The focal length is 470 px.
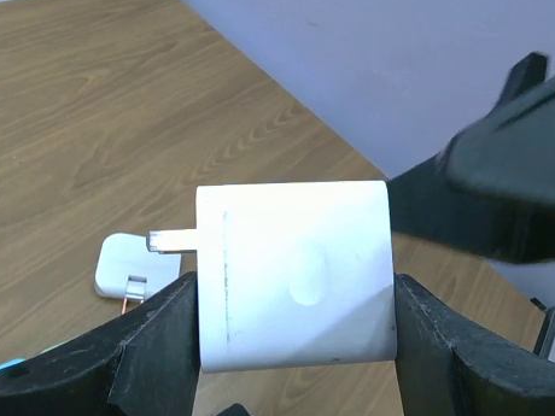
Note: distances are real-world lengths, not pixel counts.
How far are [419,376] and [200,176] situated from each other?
415mm

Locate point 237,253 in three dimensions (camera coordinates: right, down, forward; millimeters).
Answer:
(-11, 13, 129)

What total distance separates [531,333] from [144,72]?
1.795 ft

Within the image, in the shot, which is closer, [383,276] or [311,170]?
[383,276]

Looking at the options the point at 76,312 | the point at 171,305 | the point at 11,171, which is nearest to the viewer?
the point at 171,305

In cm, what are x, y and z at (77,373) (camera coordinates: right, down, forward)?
(-3.1, 2.6, 7.5)

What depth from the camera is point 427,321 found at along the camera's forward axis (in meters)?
0.099

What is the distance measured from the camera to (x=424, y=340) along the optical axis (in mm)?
101

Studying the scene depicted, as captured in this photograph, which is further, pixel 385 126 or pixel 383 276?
pixel 385 126

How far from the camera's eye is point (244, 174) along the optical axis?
0.523 m

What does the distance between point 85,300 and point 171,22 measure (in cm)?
40.3

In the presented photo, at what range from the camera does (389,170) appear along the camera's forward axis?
0.639 m

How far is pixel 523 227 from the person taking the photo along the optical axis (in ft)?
0.652

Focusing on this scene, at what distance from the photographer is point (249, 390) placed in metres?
0.384

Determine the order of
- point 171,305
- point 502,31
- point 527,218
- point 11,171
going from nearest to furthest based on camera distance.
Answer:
point 171,305, point 527,218, point 11,171, point 502,31

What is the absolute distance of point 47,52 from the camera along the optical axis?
1.739 ft

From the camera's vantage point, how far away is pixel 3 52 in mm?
508

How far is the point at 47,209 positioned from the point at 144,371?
14.54 inches

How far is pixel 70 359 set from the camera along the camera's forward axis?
83 millimetres

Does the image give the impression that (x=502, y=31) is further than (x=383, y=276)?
Yes

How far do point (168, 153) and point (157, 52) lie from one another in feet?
0.526

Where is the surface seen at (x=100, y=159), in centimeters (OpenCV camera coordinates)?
(-16.9, -4.6, 47.1)

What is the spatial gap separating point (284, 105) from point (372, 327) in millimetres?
517
